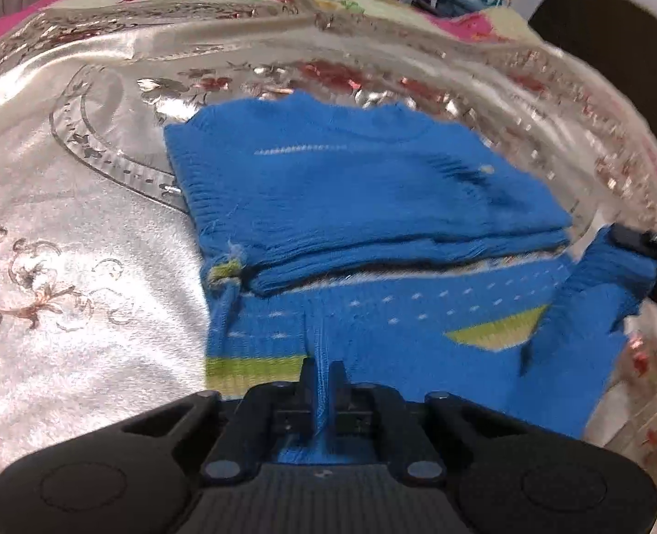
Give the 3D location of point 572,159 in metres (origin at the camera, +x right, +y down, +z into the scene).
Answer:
(0.475, -0.219, 0.526)

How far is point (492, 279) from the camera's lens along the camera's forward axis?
22.7cm

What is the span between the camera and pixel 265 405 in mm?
88

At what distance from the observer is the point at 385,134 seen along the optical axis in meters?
0.298

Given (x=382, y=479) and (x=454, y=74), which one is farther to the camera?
(x=454, y=74)

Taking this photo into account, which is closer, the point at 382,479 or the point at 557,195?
the point at 382,479

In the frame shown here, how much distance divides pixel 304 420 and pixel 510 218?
9.16 inches

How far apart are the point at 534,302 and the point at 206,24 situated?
1.712 ft

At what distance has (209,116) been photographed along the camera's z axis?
0.808ft

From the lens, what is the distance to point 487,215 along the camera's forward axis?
24.3cm

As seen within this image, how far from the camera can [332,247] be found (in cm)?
19.2

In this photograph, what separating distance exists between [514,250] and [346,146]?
0.513 feet

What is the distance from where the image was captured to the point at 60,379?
4.63 inches

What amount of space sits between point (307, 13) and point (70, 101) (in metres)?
0.556

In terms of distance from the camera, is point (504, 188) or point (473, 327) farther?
point (504, 188)

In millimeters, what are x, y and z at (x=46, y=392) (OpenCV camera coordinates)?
(-130, 55, 110)

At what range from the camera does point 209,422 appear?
0.080m

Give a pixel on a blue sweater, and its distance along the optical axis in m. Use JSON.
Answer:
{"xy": [367, 189], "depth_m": 0.227}

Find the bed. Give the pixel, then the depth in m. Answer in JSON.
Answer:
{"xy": [68, 254], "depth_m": 0.152}
